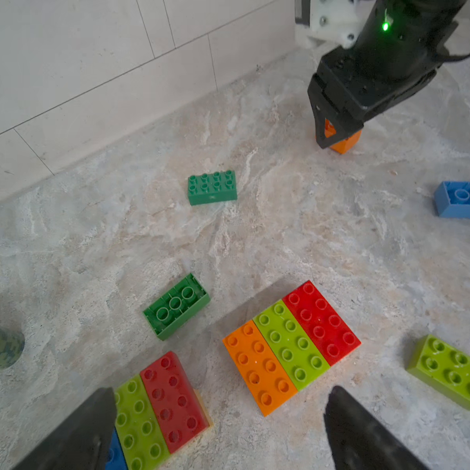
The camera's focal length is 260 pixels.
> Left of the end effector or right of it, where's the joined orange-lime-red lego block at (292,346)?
right
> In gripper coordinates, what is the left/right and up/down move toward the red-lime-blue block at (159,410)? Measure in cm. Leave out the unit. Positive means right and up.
-4.7, -11.2
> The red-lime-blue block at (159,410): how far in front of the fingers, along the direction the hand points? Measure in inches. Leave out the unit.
2.6
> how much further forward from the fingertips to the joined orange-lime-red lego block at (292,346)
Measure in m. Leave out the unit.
0.094
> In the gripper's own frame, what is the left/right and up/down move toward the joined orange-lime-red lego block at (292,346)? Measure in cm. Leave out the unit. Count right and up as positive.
5.9, -7.7
